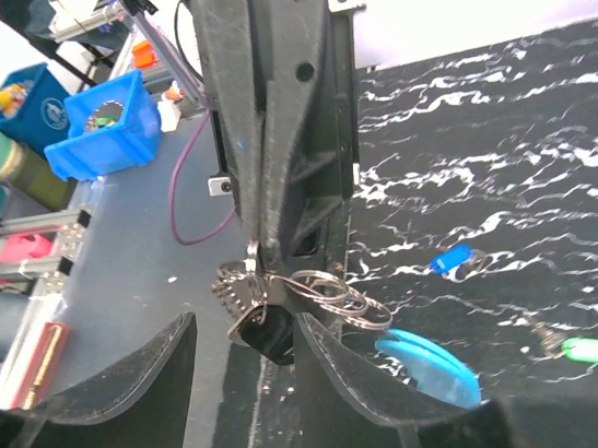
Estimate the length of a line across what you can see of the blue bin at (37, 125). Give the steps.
Real size ≈ 39.1 cm
Edge pixels: (15, 140), (54, 78)
Size in pixels = sqrt((54 - 15)^2 + (140 - 78)^2) = 73 px
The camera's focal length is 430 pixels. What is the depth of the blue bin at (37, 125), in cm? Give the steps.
Distance = focal length * real size / size in pixels = 430 * 39.1 / 73 = 230.3 cm
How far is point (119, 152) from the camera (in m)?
0.851
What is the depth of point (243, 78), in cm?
17.5
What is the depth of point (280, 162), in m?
0.161
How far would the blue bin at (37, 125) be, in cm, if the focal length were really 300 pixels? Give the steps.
Distance = focal length * real size / size in pixels = 300 * 39.1 / 73 = 160.7 cm
